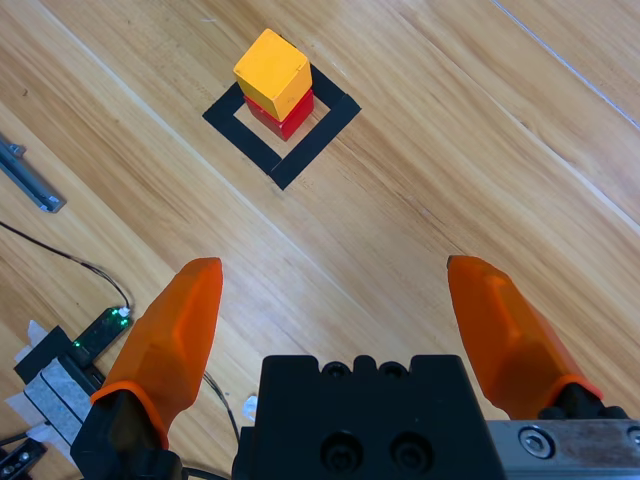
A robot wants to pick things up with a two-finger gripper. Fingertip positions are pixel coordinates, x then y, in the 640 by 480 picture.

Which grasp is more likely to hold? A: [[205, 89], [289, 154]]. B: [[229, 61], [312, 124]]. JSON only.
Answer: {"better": "B", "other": "slips"}

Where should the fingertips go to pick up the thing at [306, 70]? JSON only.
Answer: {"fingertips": [[233, 86], [320, 85]]}

